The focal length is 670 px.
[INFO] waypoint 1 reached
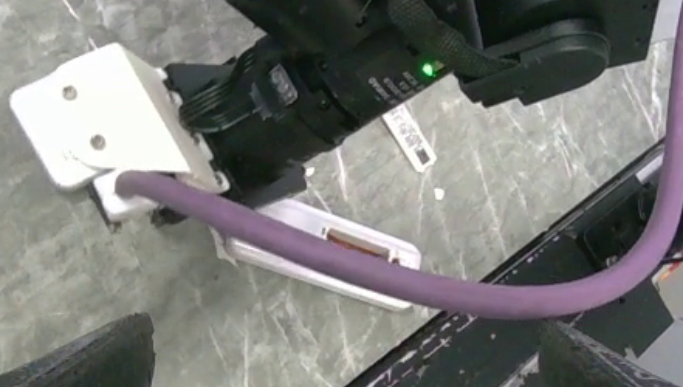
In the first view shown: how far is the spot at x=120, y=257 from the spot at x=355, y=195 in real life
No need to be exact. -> 168 mm
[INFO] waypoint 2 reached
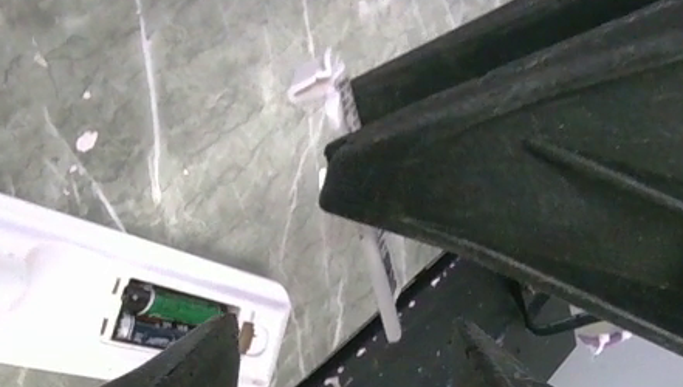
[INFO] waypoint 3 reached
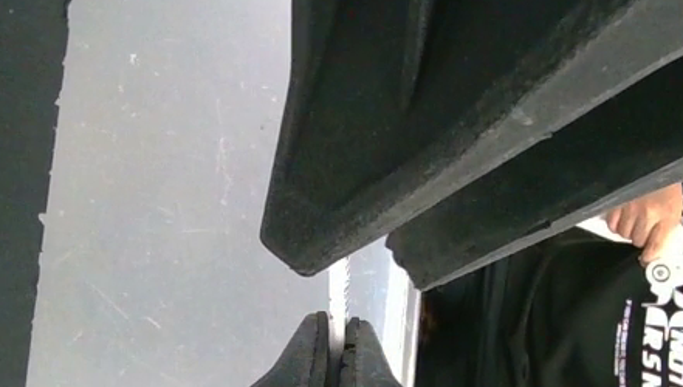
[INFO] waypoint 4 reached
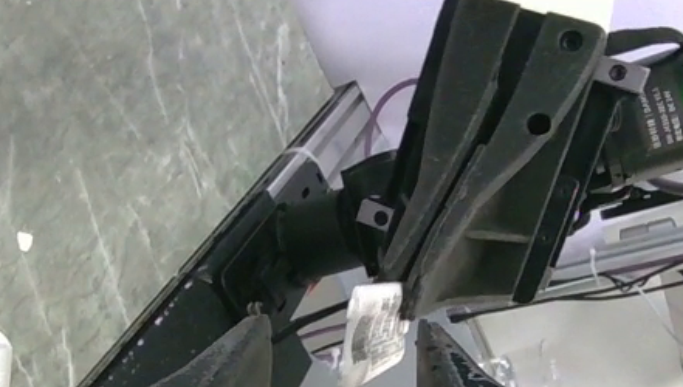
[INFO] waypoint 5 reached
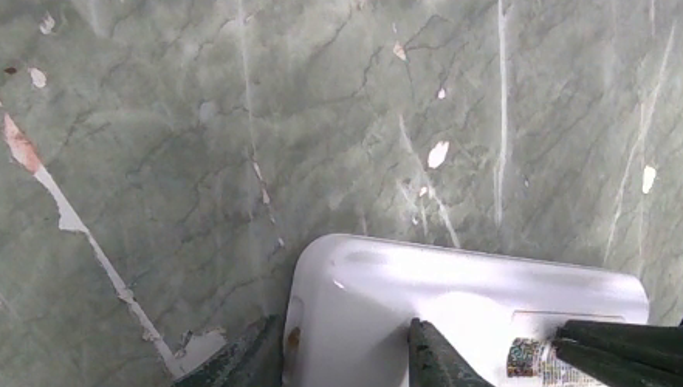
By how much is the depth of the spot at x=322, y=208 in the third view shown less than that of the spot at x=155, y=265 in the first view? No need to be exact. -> 302 mm
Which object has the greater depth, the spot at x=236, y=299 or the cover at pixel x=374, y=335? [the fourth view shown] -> The spot at x=236, y=299
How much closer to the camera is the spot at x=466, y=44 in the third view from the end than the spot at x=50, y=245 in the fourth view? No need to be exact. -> 269 mm
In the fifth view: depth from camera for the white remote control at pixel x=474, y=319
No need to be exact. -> 160 mm
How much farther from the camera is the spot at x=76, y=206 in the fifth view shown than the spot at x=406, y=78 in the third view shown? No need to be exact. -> 38 mm
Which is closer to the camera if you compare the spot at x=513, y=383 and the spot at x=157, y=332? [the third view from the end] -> The spot at x=157, y=332
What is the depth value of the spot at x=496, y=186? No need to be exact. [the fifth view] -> 191 mm
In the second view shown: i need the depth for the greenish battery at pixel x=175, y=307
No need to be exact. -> 233 mm
